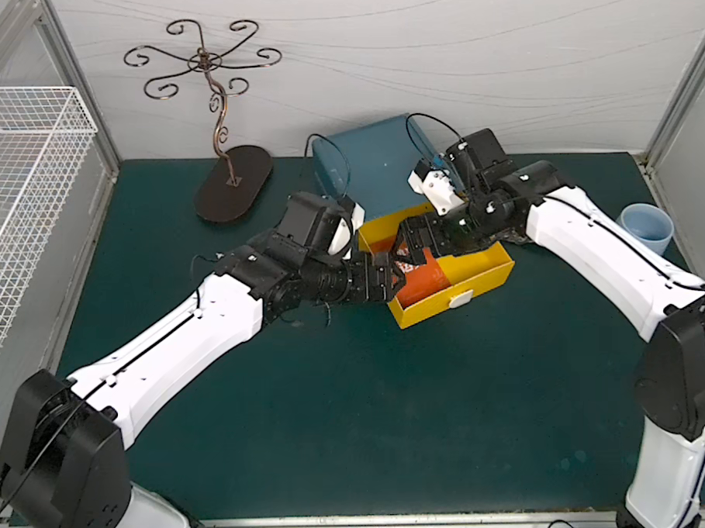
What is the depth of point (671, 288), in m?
0.518
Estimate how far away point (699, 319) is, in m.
0.542
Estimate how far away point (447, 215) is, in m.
0.784
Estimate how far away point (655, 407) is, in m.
0.532
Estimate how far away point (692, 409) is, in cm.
50.1
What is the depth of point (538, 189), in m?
0.632
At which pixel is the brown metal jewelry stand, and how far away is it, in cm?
(236, 176), 117.0 cm
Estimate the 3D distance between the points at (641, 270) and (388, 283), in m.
0.299
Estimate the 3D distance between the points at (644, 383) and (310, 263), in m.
0.371
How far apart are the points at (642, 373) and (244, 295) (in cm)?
38.5
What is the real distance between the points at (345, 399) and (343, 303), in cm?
26.2
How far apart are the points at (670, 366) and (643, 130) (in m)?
0.857
